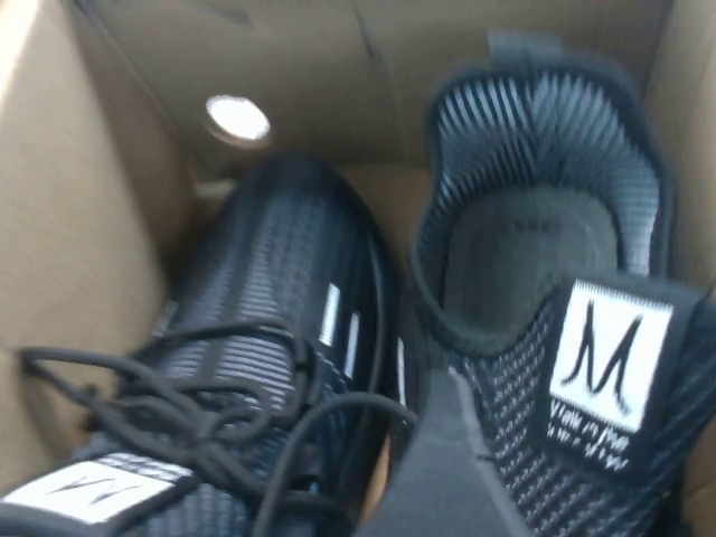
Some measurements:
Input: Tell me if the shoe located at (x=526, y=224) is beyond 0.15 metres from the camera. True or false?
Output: True.
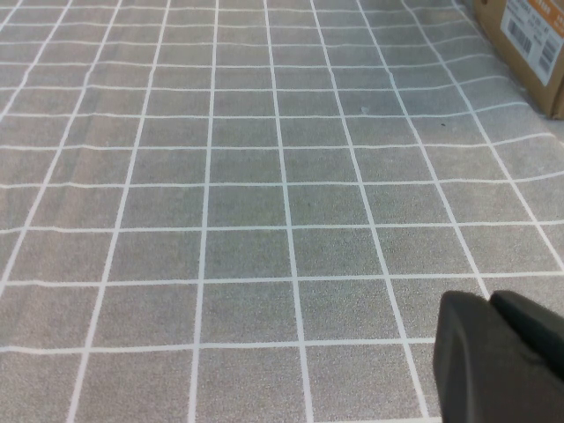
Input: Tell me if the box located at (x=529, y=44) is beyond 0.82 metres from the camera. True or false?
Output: False.
